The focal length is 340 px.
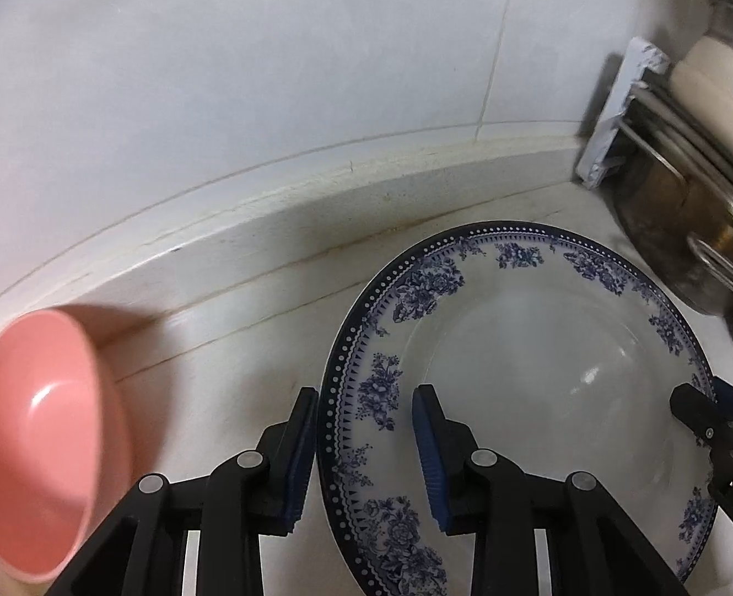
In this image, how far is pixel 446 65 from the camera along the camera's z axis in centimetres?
14.3

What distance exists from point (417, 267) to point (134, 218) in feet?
0.424

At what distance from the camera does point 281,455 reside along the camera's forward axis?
2.97 inches

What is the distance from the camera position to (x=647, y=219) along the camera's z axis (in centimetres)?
19.8

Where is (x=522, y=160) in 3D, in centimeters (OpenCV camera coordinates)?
(11.2, -10.0, 21.3)

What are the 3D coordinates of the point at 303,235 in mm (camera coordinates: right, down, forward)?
(-33, -33, 174)

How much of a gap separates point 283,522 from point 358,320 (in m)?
0.071

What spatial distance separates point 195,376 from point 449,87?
0.656ft

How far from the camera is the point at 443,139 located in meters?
0.184

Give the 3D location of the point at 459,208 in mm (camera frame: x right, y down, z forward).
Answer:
(63, -61, 220)

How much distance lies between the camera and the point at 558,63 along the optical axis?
165 millimetres

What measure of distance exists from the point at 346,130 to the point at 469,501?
160 millimetres

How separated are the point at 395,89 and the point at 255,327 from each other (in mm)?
139

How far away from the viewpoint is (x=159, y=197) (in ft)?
0.420

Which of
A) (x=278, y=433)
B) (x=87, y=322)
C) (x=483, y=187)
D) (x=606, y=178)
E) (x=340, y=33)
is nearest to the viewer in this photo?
(x=278, y=433)

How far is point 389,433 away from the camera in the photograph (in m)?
0.101

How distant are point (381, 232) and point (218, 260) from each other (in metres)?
0.095

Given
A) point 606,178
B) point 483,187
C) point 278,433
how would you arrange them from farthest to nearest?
point 606,178 → point 483,187 → point 278,433

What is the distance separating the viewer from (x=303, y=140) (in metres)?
0.146

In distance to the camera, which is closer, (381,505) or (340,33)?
(381,505)

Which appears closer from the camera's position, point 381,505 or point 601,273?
point 381,505

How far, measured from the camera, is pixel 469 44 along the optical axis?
0.447 ft

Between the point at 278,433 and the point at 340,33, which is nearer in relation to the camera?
the point at 278,433
